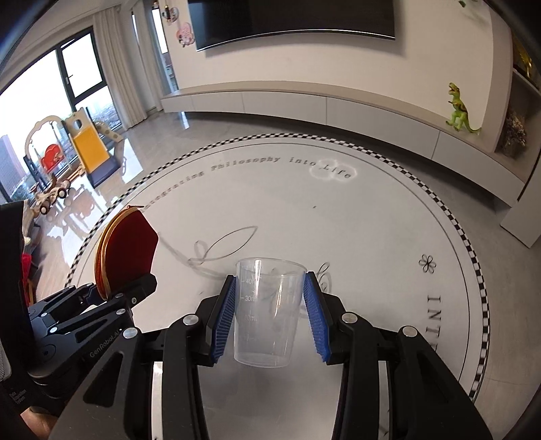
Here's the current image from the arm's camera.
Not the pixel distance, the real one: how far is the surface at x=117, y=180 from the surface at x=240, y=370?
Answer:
182 centimeters
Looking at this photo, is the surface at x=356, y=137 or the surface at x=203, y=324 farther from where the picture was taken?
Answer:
The surface at x=356, y=137
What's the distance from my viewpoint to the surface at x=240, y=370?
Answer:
18 centimeters
